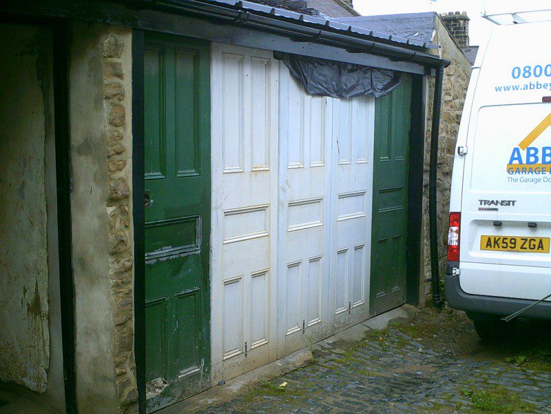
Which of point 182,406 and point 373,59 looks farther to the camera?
point 373,59

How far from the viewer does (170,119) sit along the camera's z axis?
4680 mm

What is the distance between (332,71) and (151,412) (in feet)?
11.4

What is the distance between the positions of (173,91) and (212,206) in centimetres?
93

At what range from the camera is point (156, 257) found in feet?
15.3

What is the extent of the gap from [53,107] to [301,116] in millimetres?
2378

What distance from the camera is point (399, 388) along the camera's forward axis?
548 cm

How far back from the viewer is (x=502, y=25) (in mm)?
6258

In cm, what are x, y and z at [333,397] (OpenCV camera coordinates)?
(45, 148, 522)

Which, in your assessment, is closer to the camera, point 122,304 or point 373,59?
point 122,304

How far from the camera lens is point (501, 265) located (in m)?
5.93

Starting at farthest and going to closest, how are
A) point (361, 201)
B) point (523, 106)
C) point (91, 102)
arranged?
point (361, 201)
point (523, 106)
point (91, 102)

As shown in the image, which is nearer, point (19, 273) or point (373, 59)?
point (19, 273)

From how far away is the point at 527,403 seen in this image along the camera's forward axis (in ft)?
16.4

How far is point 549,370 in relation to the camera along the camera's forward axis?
5.84 m

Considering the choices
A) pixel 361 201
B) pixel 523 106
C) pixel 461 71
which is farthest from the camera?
pixel 461 71

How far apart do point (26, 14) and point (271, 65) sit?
7.38 feet

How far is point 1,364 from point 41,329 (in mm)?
651

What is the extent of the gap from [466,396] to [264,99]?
9.35 ft

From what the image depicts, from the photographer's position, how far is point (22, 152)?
181 inches

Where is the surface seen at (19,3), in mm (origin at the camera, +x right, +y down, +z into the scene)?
(-1387, -1099, 3654)

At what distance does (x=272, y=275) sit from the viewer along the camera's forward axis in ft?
19.0

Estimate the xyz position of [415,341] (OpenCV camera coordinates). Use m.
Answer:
(1.43, 1.37, 6.88)
